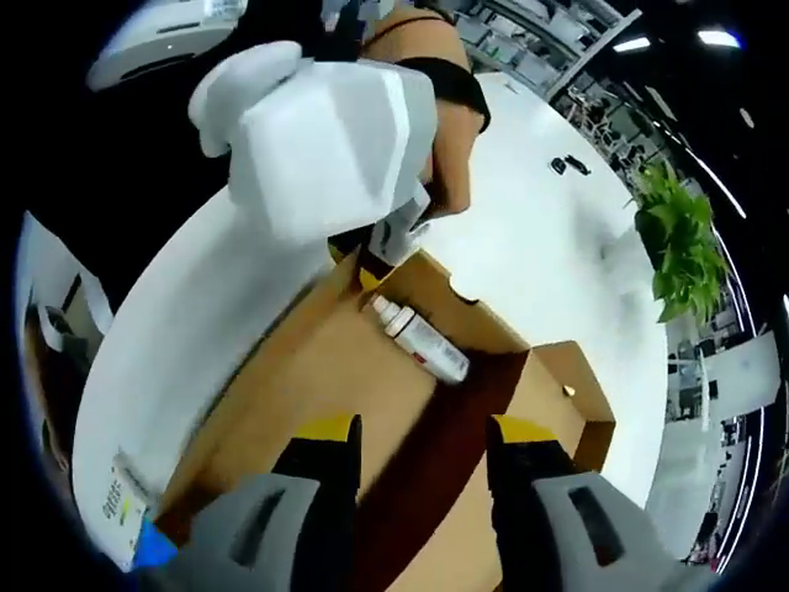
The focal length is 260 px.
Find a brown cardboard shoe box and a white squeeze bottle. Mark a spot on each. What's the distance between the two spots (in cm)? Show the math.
Brown cardboard shoe box: at (329, 363), depth ≈ 22.9 cm
White squeeze bottle: at (407, 327), depth ≈ 24.1 cm
Gap across the image ≈ 8.0 cm
Depth gap = 24.1 - 22.9 = 1.2 cm
Distance = sqrt(gap across the image^2 + depth gap^2) = sqrt(8.0^2 + 1.2^2) = 8.1 cm
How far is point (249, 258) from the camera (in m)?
0.23
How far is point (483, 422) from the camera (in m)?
0.18
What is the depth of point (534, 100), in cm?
90.1
